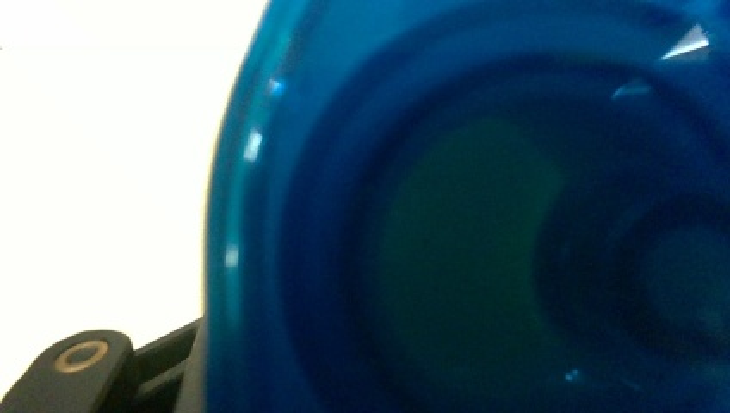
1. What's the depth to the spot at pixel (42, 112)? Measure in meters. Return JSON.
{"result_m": 0.254}
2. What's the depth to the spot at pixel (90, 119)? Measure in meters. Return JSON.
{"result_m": 0.250}
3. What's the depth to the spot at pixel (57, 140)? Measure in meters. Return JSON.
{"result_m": 0.249}
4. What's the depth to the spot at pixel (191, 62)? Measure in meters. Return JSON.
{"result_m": 0.251}
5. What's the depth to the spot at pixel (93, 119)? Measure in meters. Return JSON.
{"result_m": 0.250}
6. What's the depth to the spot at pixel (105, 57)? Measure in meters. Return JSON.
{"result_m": 0.258}
